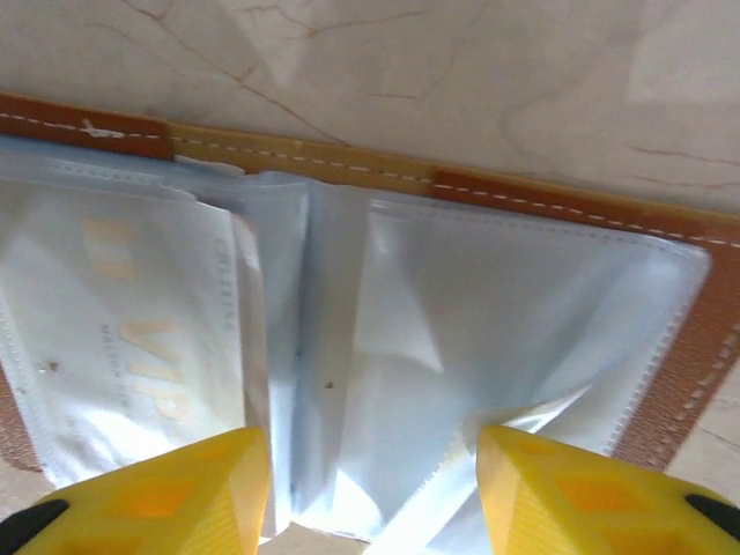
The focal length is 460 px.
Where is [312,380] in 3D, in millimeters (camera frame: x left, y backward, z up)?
(10, -91, -20)

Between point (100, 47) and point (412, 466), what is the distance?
9.9 cm

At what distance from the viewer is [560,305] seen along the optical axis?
0.08 meters

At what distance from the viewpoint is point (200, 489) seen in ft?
0.22

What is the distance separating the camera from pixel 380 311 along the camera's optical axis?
0.08m

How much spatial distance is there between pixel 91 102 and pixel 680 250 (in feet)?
0.34

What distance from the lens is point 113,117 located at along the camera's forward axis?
3.01 inches

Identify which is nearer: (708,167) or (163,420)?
(708,167)

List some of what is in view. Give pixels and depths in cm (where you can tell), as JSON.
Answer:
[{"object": "clear sleeve", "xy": [463, 335]}, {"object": "pale VIP card", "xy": [127, 335], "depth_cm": 8.7}]

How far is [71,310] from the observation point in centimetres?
8.7

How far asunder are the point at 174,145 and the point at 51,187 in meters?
0.02

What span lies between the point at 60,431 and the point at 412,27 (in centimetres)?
11.3

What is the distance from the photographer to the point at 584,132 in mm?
70

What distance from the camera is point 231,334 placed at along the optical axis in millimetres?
81

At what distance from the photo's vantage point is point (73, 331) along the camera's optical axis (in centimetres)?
8.9

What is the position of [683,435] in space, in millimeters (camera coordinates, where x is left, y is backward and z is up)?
(-68, -96, -33)

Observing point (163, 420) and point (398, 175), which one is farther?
point (163, 420)
